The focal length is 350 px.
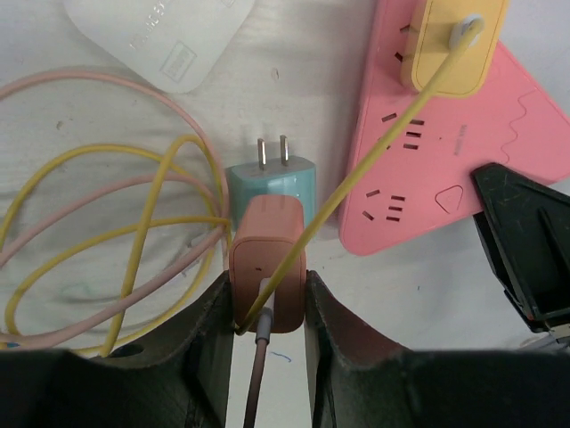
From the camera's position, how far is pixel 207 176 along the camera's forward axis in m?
0.181

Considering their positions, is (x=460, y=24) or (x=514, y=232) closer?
(x=460, y=24)

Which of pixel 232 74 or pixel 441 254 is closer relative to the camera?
pixel 232 74

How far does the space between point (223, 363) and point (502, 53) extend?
17.8 centimetres

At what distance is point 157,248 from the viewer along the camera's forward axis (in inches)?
7.25

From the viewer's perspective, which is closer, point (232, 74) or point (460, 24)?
point (460, 24)

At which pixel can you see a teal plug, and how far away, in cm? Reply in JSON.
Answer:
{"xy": [272, 183], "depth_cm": 17.0}

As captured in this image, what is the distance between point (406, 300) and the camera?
30.5 centimetres

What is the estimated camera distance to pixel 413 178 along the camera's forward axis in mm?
189

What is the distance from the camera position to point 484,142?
0.574 feet

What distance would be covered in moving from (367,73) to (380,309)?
0.195 meters

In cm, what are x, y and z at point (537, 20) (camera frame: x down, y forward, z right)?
(-13.7, 24.1, 17.3)

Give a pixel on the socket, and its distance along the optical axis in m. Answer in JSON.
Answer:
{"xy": [445, 152], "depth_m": 0.180}

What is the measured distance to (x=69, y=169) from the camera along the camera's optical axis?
15.1 centimetres

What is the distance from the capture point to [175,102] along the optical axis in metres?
0.160

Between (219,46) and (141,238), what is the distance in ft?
0.306

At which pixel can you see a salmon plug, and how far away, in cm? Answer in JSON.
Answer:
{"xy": [267, 258], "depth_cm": 12.2}

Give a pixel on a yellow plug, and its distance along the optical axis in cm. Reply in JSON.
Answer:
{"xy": [454, 45], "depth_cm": 12.1}

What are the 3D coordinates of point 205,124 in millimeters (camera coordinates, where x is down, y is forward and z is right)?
(-45, 170, -42)

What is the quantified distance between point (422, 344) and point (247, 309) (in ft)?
0.925

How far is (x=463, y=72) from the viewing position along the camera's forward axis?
12.8 cm
